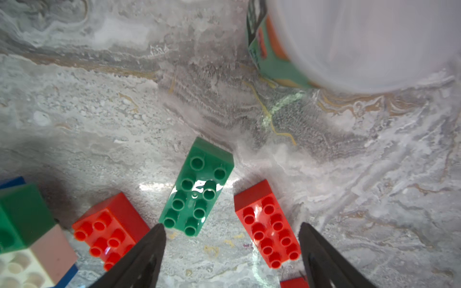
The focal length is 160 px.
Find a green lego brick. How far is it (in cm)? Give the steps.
Pixel: (207, 168)
Opposite edges: (176, 179), (216, 199)
Size in pixels = √((216 − 176)² + (199 − 179)²) = 45 px
Actual size ≈ 3.0 cm
Distance = focal length × actual size / size in pixels = 160 × 3.0 / 45 = 10.7 cm
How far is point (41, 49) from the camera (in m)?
0.103
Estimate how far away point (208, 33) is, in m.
0.105
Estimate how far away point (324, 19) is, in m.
0.044
